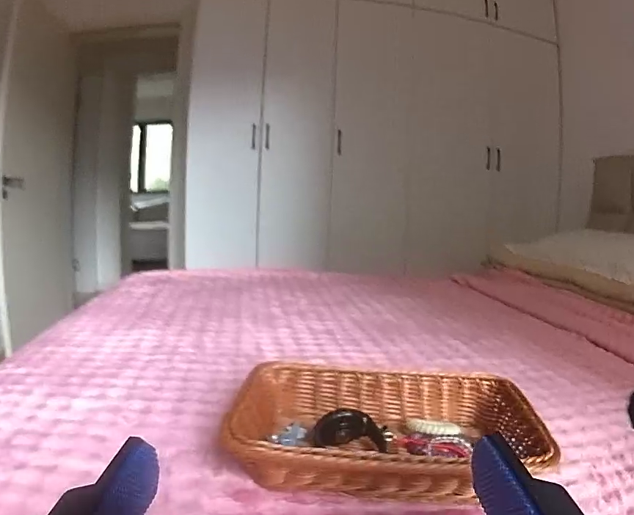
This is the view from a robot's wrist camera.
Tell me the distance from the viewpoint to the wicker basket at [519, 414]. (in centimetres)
about 40.0 centimetres

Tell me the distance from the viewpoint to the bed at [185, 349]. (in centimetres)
about 68.9 centimetres

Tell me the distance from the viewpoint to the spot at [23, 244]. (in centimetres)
about 213.0 centimetres

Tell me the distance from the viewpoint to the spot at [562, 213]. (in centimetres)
about 238.9 centimetres

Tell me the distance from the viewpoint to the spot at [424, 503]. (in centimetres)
about 33.6 centimetres

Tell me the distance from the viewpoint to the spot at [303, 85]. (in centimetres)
about 216.0 centimetres

